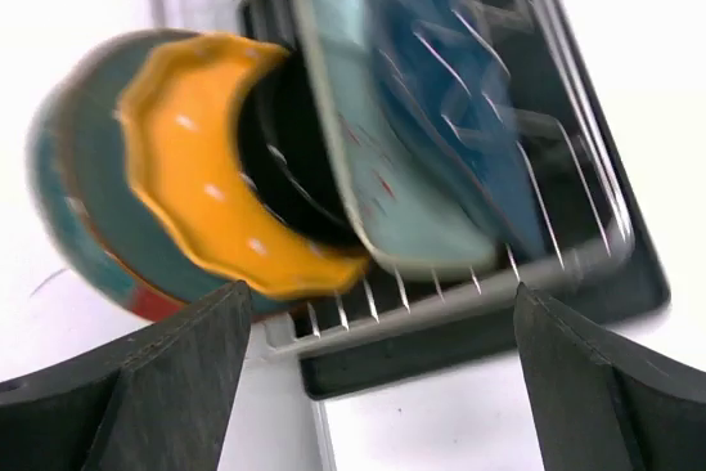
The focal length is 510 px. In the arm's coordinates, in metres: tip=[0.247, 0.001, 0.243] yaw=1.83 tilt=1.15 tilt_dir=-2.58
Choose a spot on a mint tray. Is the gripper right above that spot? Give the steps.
Mint tray: at (374, 143)
Going straight down, the gripper lands at: (585, 314)
Offset right in the picture ≈ -0.080 m
Offset up in the picture ≈ 0.098 m
Picture right, in the arm's axes = (cos(yaw), sin(yaw)) = (cos(1.83), sin(1.83)) = (-0.256, 0.967)
Picture up, in the arm's axes = (-sin(yaw), cos(yaw)) = (-0.967, -0.256)
Move = offset right × picture right + offset up × picture up = -0.080 × (-0.256, 0.967) + 0.098 × (-0.967, -0.256) = (-0.074, -0.102) m
Goal = tip + move = (0.247, 0.001) + (-0.074, -0.102) = (0.173, -0.101) m
Length of the move = √((-0.074)² + (-0.102)²) = 0.126 m
Lined up (within 0.02 m)? 0.126 ≥ 0.02, so no
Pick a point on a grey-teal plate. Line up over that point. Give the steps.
Grey-teal plate: at (72, 214)
Going straight down, the gripper lands at: (585, 314)
Offset right in the picture ≈ -0.207 m
Offset up in the picture ≈ 0.053 m
Picture right, in the arm's axes = (cos(yaw), sin(yaw)) = (cos(1.83), sin(1.83)) = (-0.256, 0.967)
Picture up, in the arm's axes = (-sin(yaw), cos(yaw)) = (-0.967, -0.256)
Move = offset right × picture right + offset up × picture up = -0.207 × (-0.256, 0.967) + 0.053 × (-0.967, -0.256) = (0.002, -0.214) m
Goal = tip + move = (0.247, 0.001) + (0.002, -0.214) = (0.249, -0.213) m
Length of the move = √(0.002² + (-0.214)²) = 0.214 m
Already lined up (within 0.02 m)? 0.214 ≥ 0.02, so no
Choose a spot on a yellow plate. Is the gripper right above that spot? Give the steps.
Yellow plate: at (194, 182)
Going straight down, the gripper lands at: (585, 314)
Offset right in the picture ≈ -0.190 m
Offset up in the picture ≈ 0.083 m
Picture right, in the arm's axes = (cos(yaw), sin(yaw)) = (cos(1.83), sin(1.83)) = (-0.256, 0.967)
Picture up, in the arm's axes = (-sin(yaw), cos(yaw)) = (-0.967, -0.256)
Move = offset right × picture right + offset up × picture up = -0.190 × (-0.256, 0.967) + 0.083 × (-0.967, -0.256) = (-0.032, -0.205) m
Goal = tip + move = (0.247, 0.001) + (-0.032, -0.205) = (0.215, -0.204) m
Length of the move = √((-0.032)² + (-0.205)²) = 0.207 m
Lined up (within 0.02 m)? 0.207 ≥ 0.02, so no
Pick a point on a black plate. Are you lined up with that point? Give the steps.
Black plate: at (291, 169)
Going straight down, the gripper lands at: (585, 314)
Offset right in the picture ≈ -0.129 m
Offset up in the picture ≈ 0.086 m
Picture right, in the arm's axes = (cos(yaw), sin(yaw)) = (cos(1.83), sin(1.83)) = (-0.256, 0.967)
Picture up, in the arm's axes = (-sin(yaw), cos(yaw)) = (-0.967, -0.256)
Move = offset right × picture right + offset up × picture up = -0.129 × (-0.256, 0.967) + 0.086 × (-0.967, -0.256) = (-0.050, -0.147) m
Goal = tip + move = (0.247, 0.001) + (-0.050, -0.147) = (0.197, -0.146) m
Length of the move = √((-0.050)² + (-0.147)²) = 0.155 m
Lined up (within 0.02 m)? 0.155 ≥ 0.02, so no
